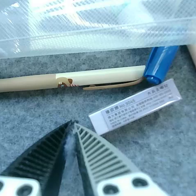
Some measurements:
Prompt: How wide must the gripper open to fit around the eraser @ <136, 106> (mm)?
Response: About 16 mm.

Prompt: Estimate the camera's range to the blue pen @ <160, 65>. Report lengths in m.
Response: About 0.125 m.

